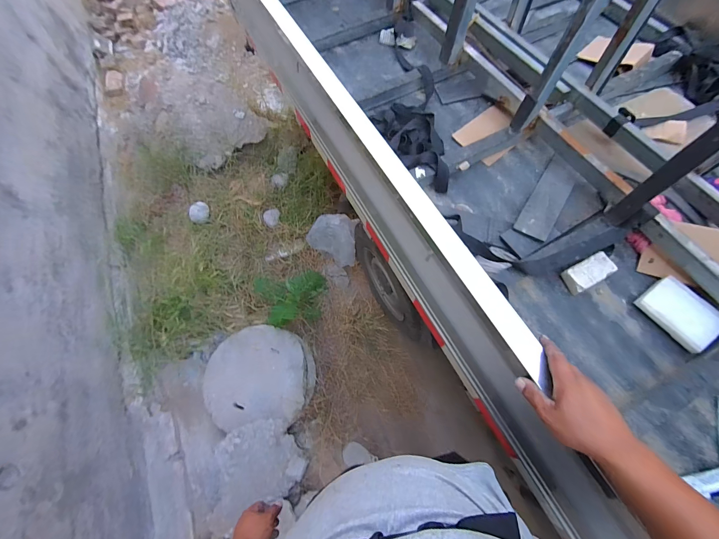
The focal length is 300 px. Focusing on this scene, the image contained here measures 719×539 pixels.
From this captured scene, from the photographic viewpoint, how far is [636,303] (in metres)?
0.855

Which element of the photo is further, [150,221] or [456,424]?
[150,221]

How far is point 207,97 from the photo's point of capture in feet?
5.664

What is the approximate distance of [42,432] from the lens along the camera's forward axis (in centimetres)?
85.9

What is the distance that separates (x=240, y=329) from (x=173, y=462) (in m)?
0.549

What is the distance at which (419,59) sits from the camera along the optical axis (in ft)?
4.203

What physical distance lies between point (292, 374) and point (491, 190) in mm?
1070

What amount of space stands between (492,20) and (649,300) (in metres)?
1.172

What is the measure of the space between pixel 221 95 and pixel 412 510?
2.093m

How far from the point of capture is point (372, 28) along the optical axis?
4.377ft

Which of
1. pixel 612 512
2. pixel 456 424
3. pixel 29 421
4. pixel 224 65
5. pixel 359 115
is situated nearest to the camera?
pixel 612 512

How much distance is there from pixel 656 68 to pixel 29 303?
233.7cm

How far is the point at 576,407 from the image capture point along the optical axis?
0.418 meters

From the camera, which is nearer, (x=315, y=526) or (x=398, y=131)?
(x=315, y=526)

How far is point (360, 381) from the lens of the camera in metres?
1.408

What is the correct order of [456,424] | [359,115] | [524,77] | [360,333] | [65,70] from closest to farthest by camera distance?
[359,115] < [524,77] < [456,424] < [360,333] < [65,70]

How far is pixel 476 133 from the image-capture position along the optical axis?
1090 millimetres

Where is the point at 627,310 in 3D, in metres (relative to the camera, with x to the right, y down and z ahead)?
(0.753, 0.116, 0.855)

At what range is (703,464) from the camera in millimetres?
699

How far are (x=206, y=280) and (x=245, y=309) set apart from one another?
219 mm

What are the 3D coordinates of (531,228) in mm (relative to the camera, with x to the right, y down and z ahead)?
(520, -125, 924)

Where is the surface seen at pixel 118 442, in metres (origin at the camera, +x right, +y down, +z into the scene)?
(-0.840, 0.602, 1.060)
